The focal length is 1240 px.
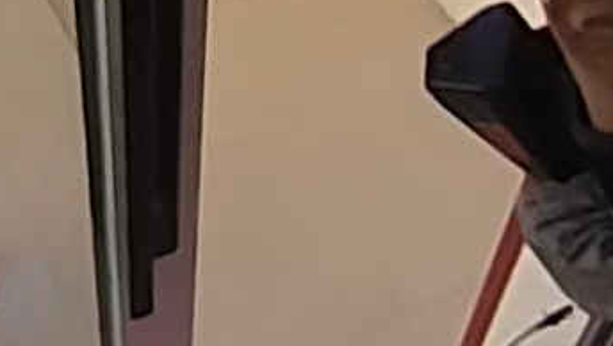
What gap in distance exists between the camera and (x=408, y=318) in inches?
65.76

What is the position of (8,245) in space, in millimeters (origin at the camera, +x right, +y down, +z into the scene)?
(-389, 94, 1592)

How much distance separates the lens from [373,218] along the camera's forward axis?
1.716m

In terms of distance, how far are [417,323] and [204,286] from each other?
329 mm

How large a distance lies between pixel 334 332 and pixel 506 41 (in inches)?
53.81

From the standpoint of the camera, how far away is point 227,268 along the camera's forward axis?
1783 mm

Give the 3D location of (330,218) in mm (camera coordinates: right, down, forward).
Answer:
(33, 63, 1739)

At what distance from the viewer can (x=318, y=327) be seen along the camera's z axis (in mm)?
1730

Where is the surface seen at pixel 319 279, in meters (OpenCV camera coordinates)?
(0.018, 0.148, 1.738)

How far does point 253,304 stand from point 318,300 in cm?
9.3

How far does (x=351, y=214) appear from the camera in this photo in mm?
1727

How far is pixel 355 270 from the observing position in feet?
5.633

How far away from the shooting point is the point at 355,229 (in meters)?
1.725

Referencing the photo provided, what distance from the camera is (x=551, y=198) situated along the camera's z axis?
1.291 feet

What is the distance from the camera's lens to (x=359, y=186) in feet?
5.679
